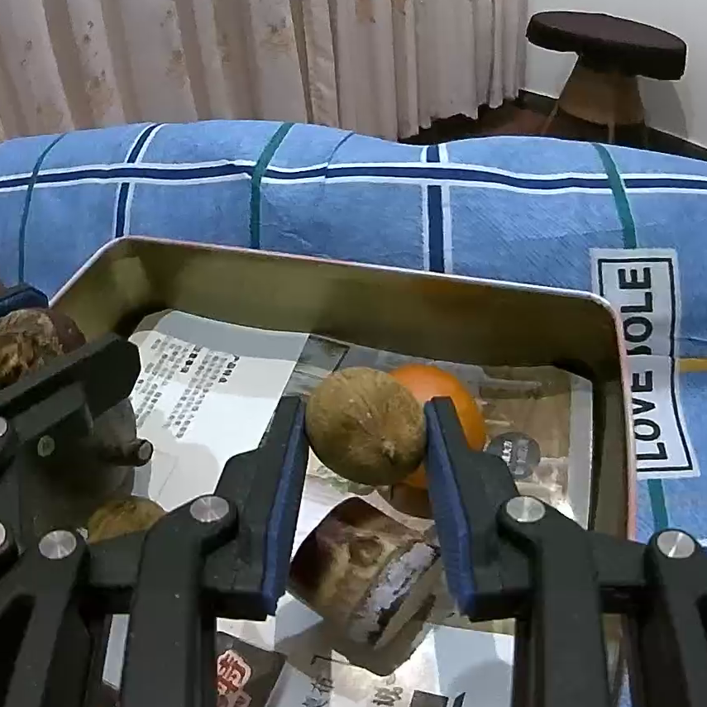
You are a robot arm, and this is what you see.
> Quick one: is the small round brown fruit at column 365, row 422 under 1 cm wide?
No.
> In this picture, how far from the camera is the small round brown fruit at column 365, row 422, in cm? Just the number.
10.4
